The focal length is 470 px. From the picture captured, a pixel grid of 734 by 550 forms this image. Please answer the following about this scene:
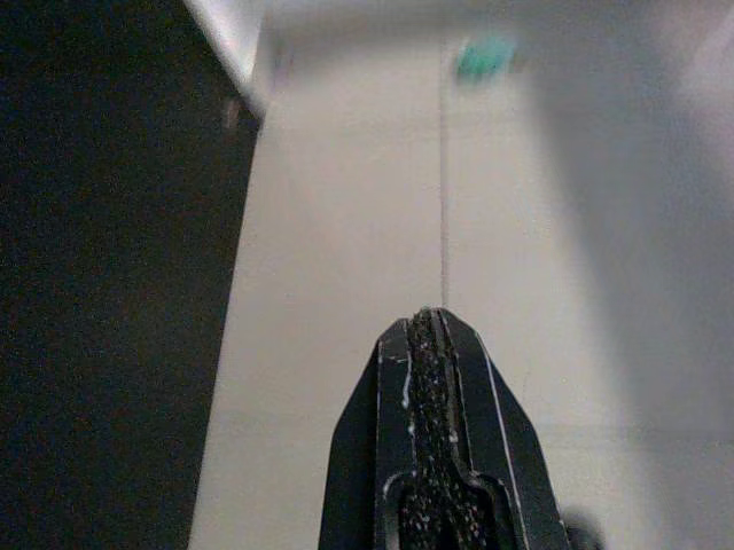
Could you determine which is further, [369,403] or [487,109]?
[487,109]

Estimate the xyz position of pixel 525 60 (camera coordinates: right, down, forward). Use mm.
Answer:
(306, -419, 924)

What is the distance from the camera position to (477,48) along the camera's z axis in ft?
3.073

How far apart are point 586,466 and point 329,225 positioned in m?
0.566

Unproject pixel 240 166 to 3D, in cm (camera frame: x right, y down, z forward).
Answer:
(-25.2, -20.2, 90.2)

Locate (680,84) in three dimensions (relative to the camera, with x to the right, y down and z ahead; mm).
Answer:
(560, -339, 844)

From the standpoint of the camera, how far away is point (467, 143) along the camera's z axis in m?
0.880

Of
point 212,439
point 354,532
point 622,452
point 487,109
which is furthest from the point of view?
point 487,109

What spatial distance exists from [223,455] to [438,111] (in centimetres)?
73.3

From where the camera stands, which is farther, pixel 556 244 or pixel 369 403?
pixel 556 244

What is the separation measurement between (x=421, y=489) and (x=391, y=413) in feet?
0.042

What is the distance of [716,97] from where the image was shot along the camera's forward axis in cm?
82.4

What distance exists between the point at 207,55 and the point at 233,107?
0.104m

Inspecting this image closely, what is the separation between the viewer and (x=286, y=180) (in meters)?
0.928

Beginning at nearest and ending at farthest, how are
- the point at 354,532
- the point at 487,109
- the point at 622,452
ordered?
the point at 354,532 → the point at 622,452 → the point at 487,109

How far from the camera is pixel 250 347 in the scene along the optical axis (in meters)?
0.815

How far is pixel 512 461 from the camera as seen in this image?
67 millimetres

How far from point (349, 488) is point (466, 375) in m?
0.026

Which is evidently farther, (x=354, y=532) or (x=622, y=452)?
(x=622, y=452)

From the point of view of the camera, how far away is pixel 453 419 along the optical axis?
72 millimetres

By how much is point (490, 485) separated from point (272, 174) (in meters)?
0.930

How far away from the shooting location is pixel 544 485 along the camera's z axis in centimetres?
6.5

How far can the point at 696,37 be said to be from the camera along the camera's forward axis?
2.857ft
